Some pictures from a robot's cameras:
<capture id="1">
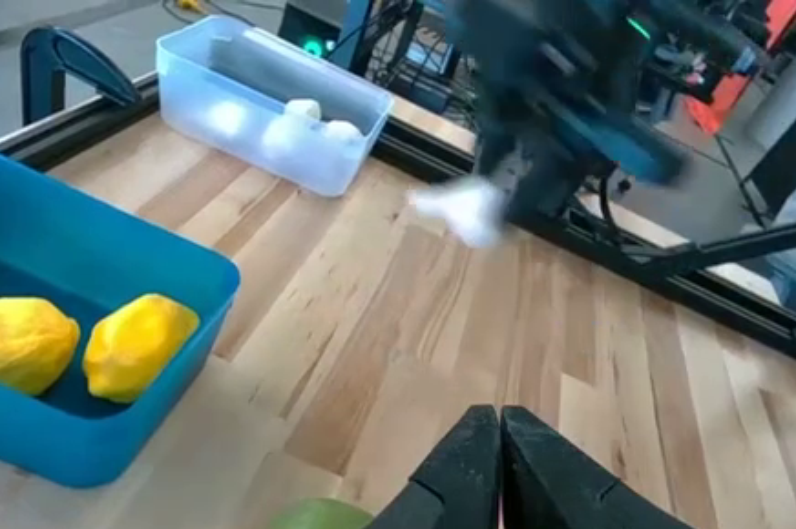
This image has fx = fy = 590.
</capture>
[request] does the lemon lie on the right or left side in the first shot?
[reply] left
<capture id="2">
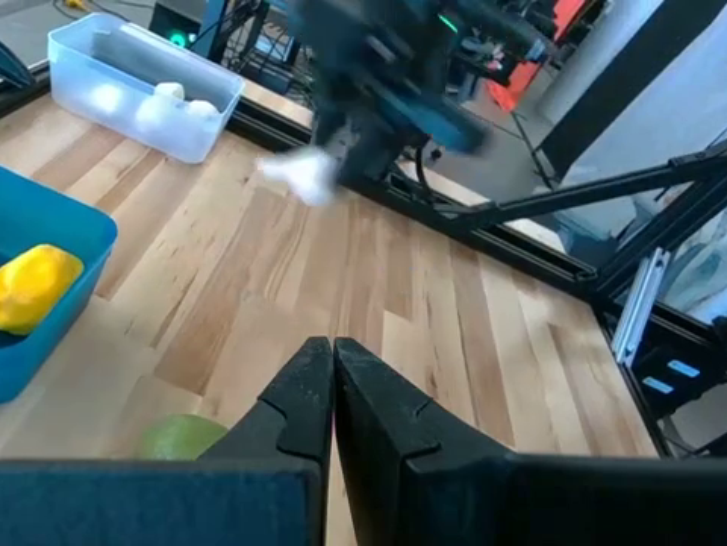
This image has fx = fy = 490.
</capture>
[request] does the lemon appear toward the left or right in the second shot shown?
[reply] left
